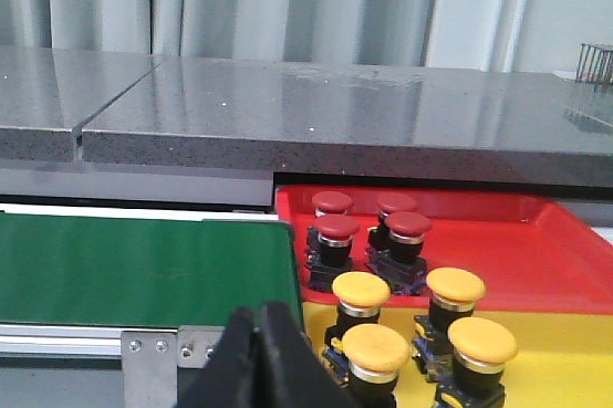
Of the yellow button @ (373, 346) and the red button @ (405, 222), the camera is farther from the red button.
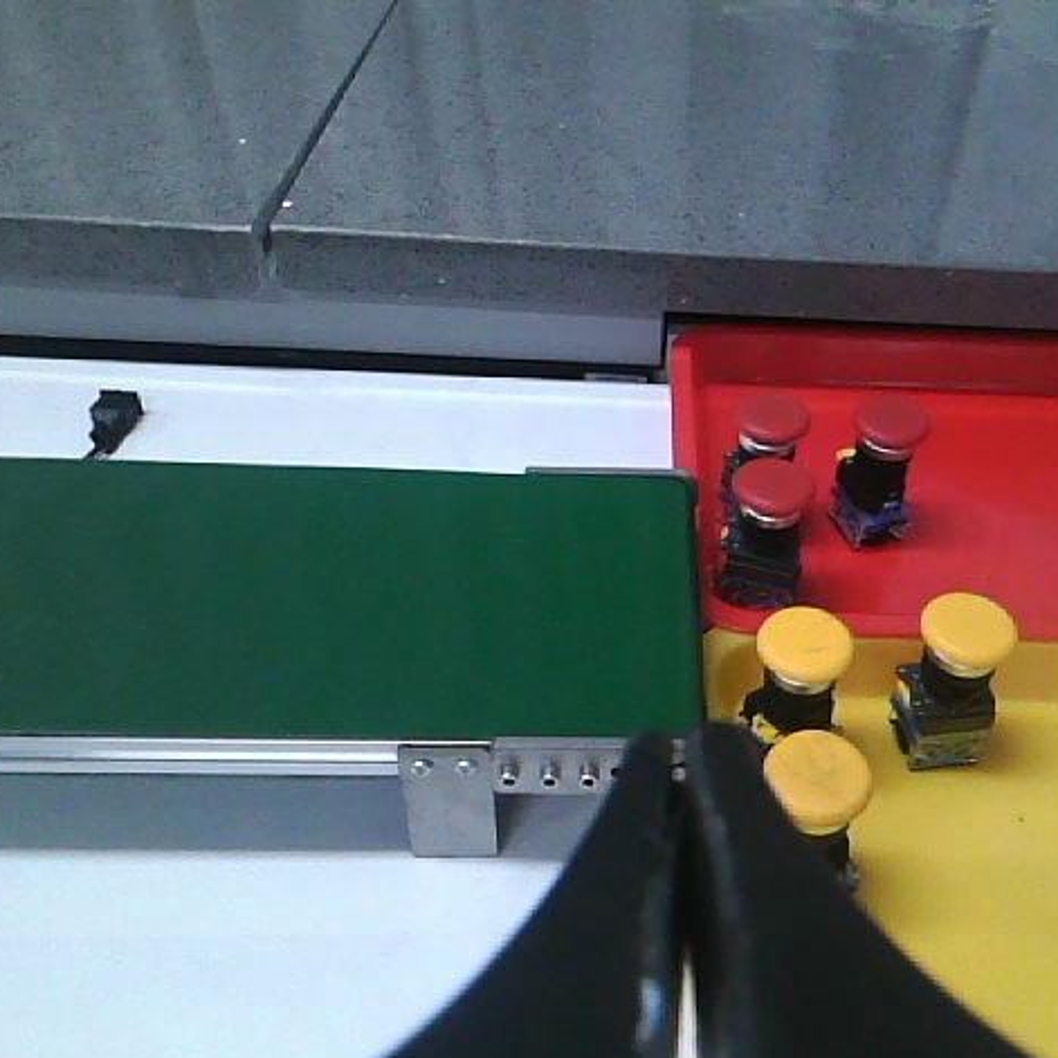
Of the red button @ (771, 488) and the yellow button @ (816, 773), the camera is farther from the red button.
